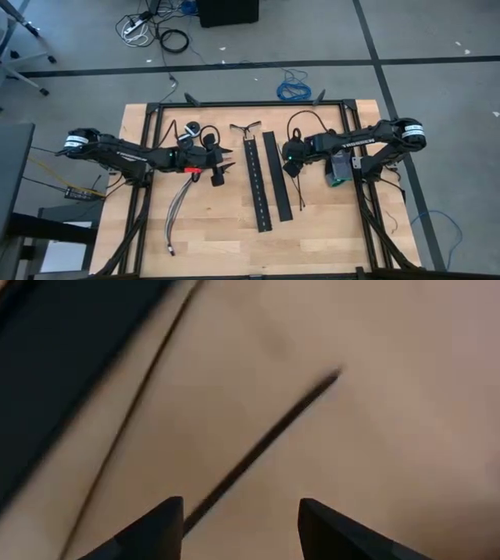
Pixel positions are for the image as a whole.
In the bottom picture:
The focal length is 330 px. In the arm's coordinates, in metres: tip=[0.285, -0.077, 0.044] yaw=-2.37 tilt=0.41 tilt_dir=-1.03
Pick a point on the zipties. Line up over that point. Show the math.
Zipties: pixel (260, 451)
Where the gripper would land: (221, 497)
Offset right in the image ≈ 0.019 m
Offset up in the image ≈ 0.023 m
Image right, in the arm's axes = (cos(yaw), sin(yaw)) = (cos(-2.37), sin(-2.37)) = (-0.717, -0.697)
Image up, in the arm's axes = (-sin(yaw), cos(yaw)) = (0.697, -0.717)
Move = offset right · image right + offset up · image up = 0.019 · (-0.717, -0.697) + 0.023 · (0.697, -0.717) = (0.002, -0.030) m
Goal = tip + move = (0.285, -0.077) + (0.002, -0.030) = (0.287, -0.107) m
Length of the move = √(0.002² + (-0.030)²) = 0.030 m
Lined up to begin with (within 0.02 m)? 0.030 ≥ 0.02, so no
